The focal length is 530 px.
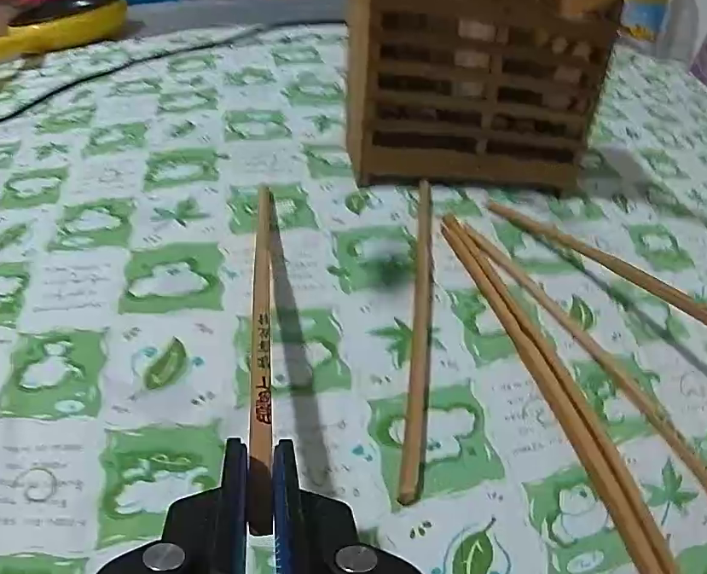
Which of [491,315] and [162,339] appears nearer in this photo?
[162,339]

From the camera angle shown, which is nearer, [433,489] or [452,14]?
[433,489]

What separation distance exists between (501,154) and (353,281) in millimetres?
129

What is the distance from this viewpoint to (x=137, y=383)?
179mm

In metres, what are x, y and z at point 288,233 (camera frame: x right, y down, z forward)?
(-0.031, -0.026, 0.253)

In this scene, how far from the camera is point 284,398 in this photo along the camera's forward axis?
0.184 m

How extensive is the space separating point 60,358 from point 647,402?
24.7cm

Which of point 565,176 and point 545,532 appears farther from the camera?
point 565,176

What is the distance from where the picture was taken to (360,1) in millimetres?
244

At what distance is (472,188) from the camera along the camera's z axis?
0.304 meters

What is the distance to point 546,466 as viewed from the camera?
0.176 meters

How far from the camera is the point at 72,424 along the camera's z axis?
16.1cm

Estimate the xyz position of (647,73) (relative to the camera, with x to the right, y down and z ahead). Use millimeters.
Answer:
(400, -282, 576)

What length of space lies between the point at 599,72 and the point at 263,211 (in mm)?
208

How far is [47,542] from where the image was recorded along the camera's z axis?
0.128 meters

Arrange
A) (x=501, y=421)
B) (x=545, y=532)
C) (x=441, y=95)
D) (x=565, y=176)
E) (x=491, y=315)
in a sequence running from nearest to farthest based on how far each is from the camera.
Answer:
(x=545, y=532) → (x=501, y=421) → (x=491, y=315) → (x=441, y=95) → (x=565, y=176)

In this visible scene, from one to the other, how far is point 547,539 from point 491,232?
0.541 feet

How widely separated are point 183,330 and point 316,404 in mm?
62

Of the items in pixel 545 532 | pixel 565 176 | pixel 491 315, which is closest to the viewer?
pixel 545 532

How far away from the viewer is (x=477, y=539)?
0.502 ft

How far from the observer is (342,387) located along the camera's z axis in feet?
0.625

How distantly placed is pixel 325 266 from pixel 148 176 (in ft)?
0.405

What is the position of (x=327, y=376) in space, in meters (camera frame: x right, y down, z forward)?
(-0.009, 0.033, 0.193)
